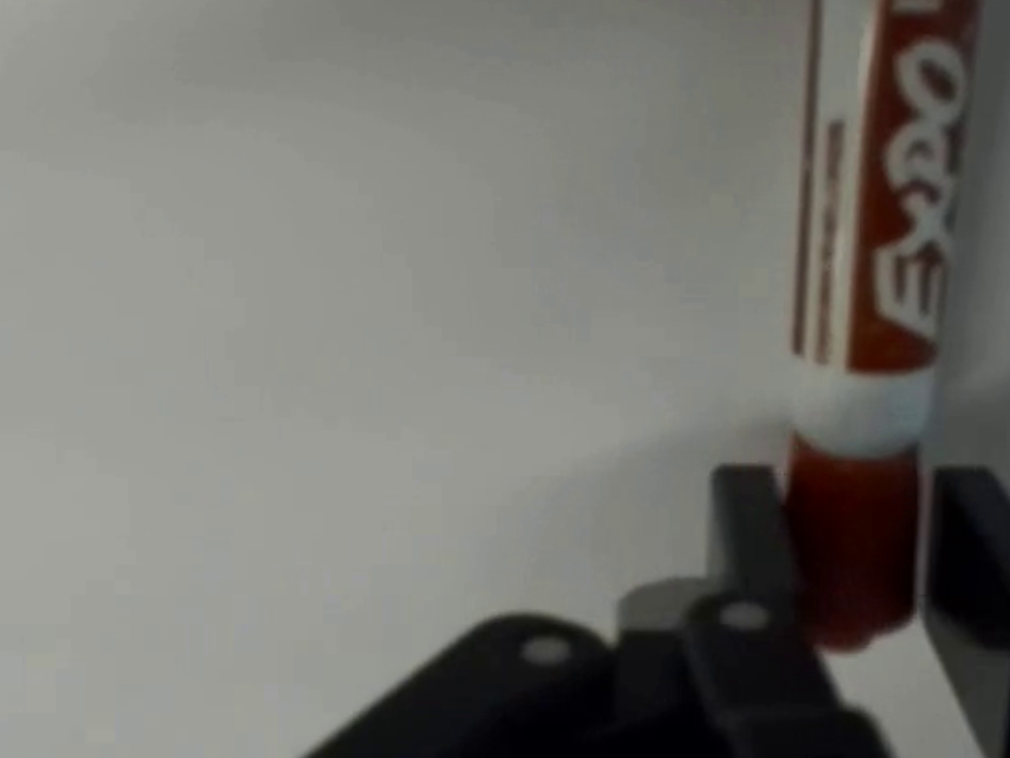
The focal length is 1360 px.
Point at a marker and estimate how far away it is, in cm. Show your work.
Pixel: (892, 246)
Edge pixels: (803, 181), (954, 195)
Size in the image = √((954 - 803)² + (195 - 181)²) = 152 px
True size ≈ 1.7 cm
Distance = focal length · true size / size in the image = 1360 · 1.7 / 152 = 15.2 cm
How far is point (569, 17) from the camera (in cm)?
15.9
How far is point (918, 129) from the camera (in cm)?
14.6
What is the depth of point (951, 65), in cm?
14.4
